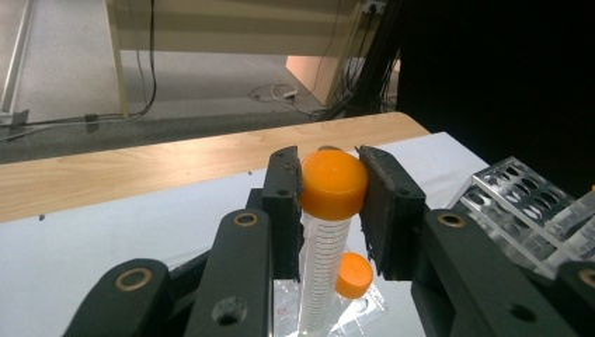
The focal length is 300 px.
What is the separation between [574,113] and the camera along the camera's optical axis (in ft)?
2.814

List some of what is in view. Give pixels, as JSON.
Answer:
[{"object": "clear graduated plastic tube", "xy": [323, 238]}]

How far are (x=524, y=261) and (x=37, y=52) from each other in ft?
7.658

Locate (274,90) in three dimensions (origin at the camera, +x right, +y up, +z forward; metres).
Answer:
(-0.140, 0.506, 1.993)

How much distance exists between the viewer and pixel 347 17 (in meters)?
1.570

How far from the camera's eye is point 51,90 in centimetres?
148.1

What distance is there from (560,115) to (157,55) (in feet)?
6.915

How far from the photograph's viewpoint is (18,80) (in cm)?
148.2

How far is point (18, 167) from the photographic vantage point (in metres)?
0.319

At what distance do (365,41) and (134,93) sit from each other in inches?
50.70

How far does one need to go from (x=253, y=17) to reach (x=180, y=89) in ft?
2.109

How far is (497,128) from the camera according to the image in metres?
1.055

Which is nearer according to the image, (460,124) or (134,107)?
(460,124)

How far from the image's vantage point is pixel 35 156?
115.3cm

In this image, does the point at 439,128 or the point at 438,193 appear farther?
the point at 439,128

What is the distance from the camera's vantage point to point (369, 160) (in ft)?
0.331

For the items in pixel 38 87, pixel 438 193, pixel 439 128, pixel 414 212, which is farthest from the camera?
pixel 38 87

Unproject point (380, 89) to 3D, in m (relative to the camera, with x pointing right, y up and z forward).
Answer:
(0.427, 0.394, 1.522)
